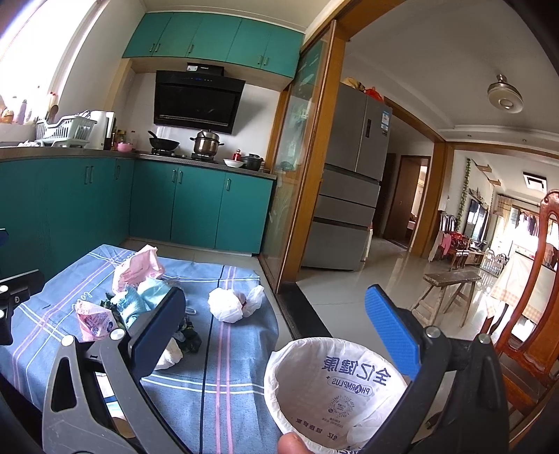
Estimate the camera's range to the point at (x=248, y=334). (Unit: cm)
36.8 cm
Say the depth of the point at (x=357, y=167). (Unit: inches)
74.0 in
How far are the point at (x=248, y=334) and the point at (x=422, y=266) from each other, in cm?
349.7 cm
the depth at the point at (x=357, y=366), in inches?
14.9 in
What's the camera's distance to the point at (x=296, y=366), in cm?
37.1 cm
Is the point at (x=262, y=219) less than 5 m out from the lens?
yes
